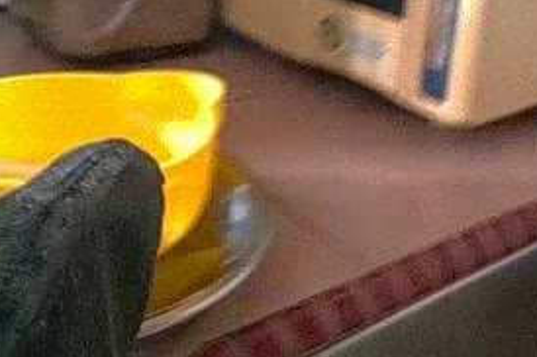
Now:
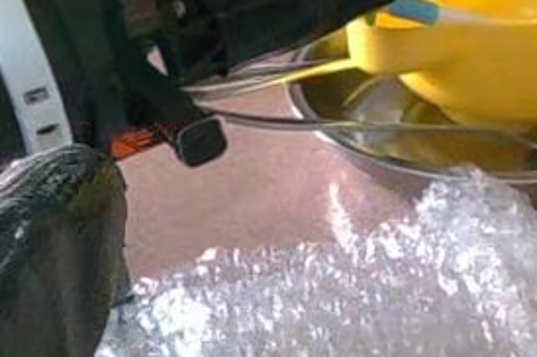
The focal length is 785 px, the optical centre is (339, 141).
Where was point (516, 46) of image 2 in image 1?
hidden
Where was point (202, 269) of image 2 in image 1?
out of view
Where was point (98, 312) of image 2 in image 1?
on the gripper
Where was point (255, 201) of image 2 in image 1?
out of view
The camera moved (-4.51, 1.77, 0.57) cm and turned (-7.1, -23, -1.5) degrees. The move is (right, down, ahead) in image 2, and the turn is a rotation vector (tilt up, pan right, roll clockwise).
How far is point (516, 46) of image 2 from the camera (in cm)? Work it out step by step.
Same point in image 1: hidden, so can't triangulate
Estimated depth ~ 25.8 cm
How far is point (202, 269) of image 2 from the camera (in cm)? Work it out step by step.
Same point in image 1: out of view, so can't triangulate
Estimated depth ~ 23.8 cm
